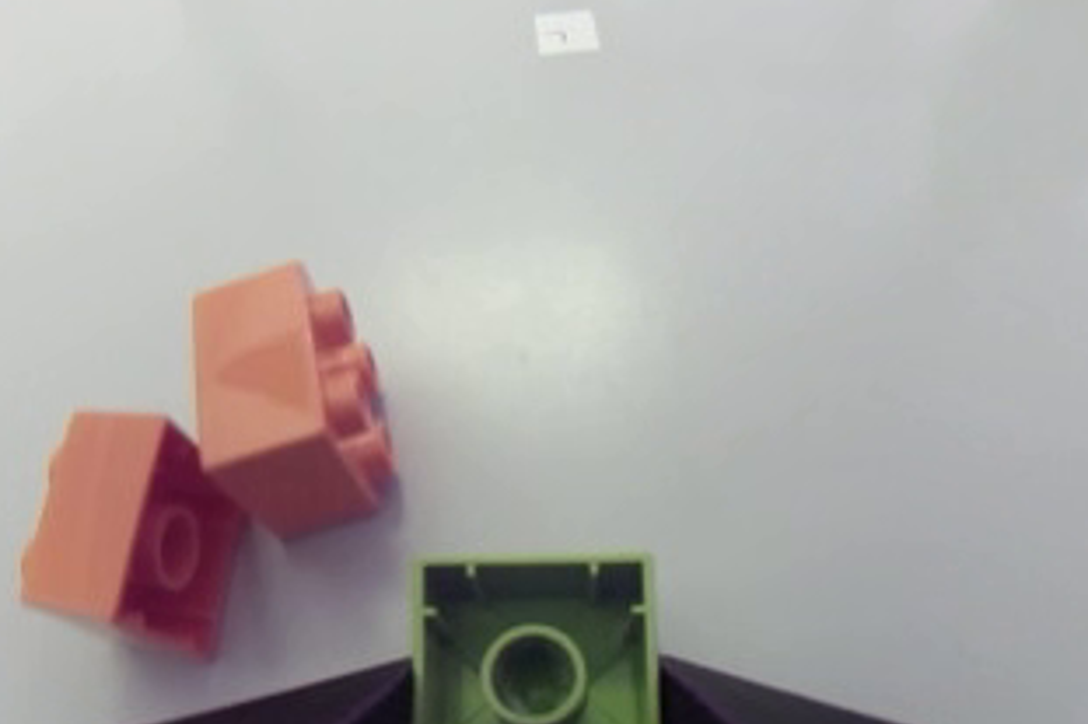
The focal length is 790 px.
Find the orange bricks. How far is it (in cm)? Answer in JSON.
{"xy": [288, 396], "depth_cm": 10.6}
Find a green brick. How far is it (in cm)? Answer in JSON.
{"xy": [537, 666], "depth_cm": 10.4}
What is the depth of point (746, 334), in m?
0.14
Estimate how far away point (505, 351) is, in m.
0.14
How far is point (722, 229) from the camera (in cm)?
15.0
